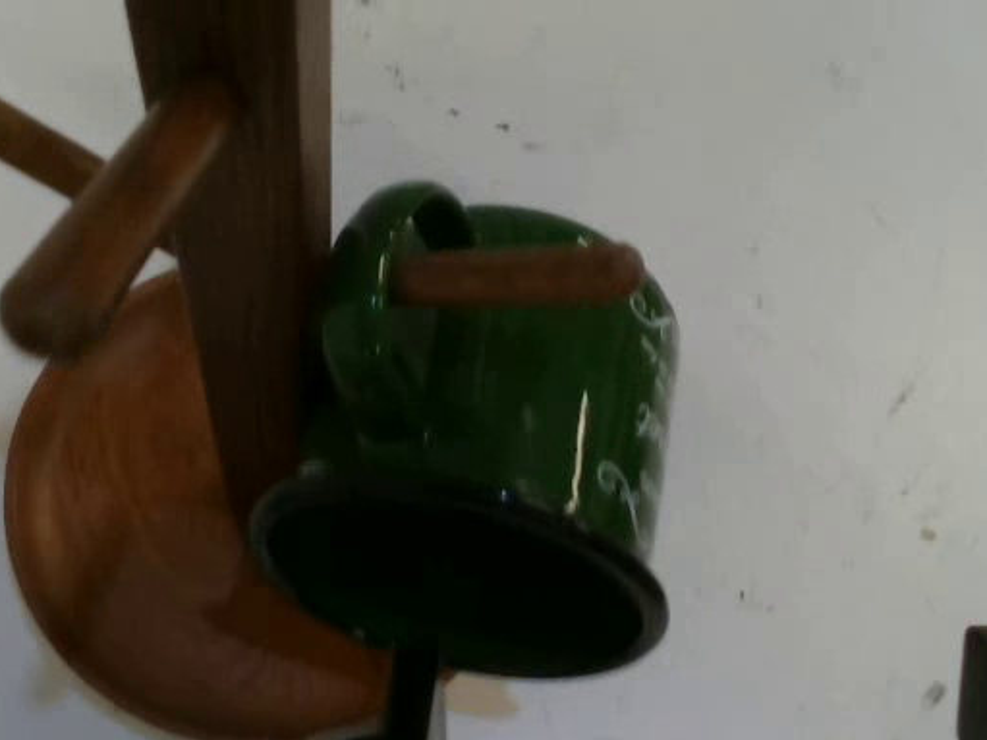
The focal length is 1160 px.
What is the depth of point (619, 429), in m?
0.23
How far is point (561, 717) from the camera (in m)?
0.34
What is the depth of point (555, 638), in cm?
27.2
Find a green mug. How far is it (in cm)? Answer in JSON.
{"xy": [466, 512], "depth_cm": 21.7}
